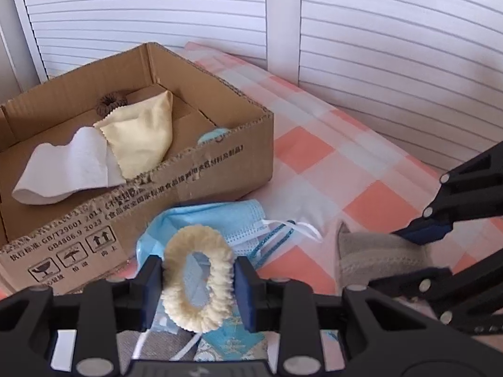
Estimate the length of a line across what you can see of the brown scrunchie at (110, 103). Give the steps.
Real span ≈ 4.2 cm
Edges: (96, 111), (125, 94)
Span in pixels = √((125 − 96)² + (111 − 94)²) = 34 px
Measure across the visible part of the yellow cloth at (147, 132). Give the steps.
Real span ≈ 7.3 cm
Edges: (112, 152), (172, 119)
Span in pixels = √((172 − 112)² + (152 − 119)²) = 68 px
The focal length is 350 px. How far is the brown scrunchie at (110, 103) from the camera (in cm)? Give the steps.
Distance = focal length × real span / span in pixels = 350 × 4.2 / 34 = 43.2 cm
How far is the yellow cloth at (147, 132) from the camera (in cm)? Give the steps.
Distance = focal length × real span / span in pixels = 350 × 7.3 / 68 = 37.6 cm
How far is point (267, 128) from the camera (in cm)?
27.8
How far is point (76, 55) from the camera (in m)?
0.81
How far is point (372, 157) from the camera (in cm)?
33.5
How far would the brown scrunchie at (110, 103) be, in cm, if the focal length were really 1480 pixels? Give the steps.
Distance = focal length × real span / span in pixels = 1480 × 4.2 / 34 = 182.8 cm
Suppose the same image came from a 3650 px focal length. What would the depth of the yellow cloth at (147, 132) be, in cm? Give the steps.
Distance = focal length × real span / span in pixels = 3650 × 7.3 / 68 = 391.8 cm
